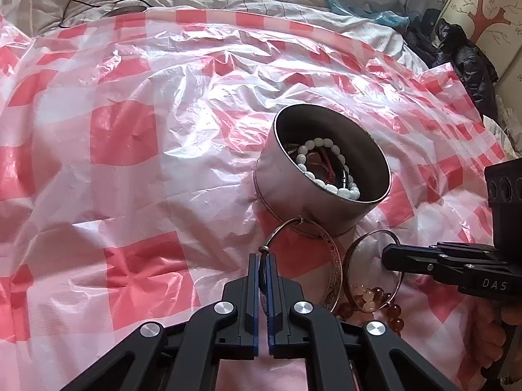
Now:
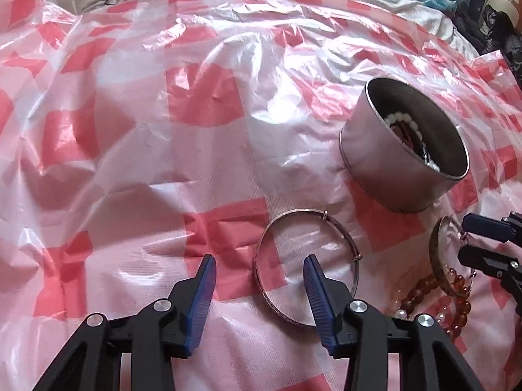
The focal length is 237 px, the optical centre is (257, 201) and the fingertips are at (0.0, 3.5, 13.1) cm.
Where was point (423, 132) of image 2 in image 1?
[348, 154]
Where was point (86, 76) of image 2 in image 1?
[28, 112]
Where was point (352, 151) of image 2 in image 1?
[262, 182]
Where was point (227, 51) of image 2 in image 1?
[151, 87]
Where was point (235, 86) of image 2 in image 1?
[154, 123]
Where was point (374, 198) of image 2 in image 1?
[288, 226]
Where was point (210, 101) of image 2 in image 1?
[130, 140]
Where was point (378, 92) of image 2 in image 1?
[297, 118]
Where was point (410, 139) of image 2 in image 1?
[330, 164]
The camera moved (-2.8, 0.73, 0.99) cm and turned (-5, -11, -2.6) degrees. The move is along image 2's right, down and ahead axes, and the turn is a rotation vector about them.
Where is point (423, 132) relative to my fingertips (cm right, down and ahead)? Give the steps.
In image 1: (348, 154)
Lens distortion: too large to triangulate
Estimated depth ≈ 16.4 cm
Right of the camera ≈ 14.5 cm
Down from the camera ≈ -6.1 cm
Offset = (right, down, depth) - fingertips = (14.5, -6.1, 16.4) - (0.0, 3.5, 13.1) = (14.5, -9.6, 3.3) cm
Between the fingers? no
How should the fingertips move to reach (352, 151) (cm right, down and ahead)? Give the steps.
In image 1: (262, 182)
Lens distortion: too large to triangulate
Estimated depth ≈ 14.9 cm
Right of the camera ≈ 6.4 cm
Down from the camera ≈ -3.4 cm
Offset = (right, down, depth) - fingertips = (6.4, -3.4, 14.9) - (0.0, 3.5, 13.1) = (6.4, -6.9, 1.8) cm
Between the fingers? no
